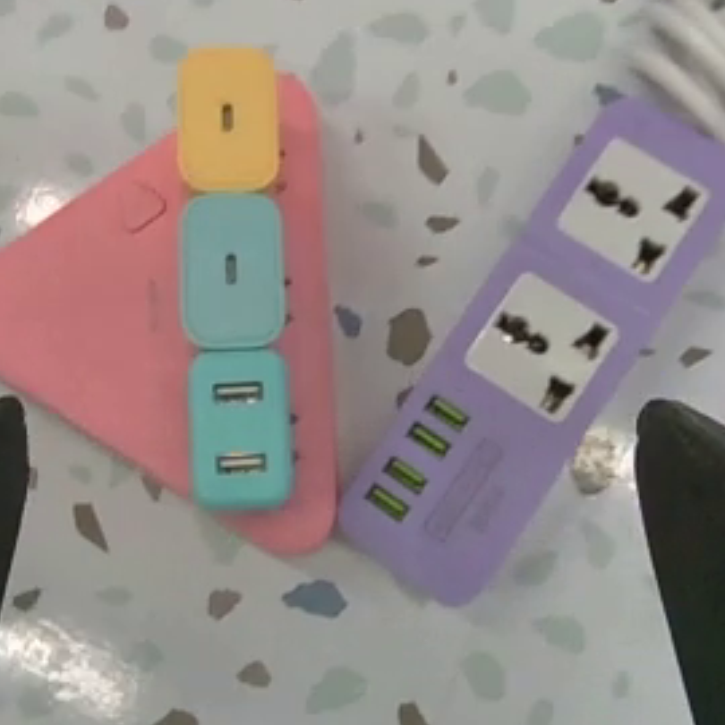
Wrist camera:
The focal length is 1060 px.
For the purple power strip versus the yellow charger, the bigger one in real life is the purple power strip.
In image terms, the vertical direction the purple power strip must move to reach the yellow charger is up.
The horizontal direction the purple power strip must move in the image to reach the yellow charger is left.
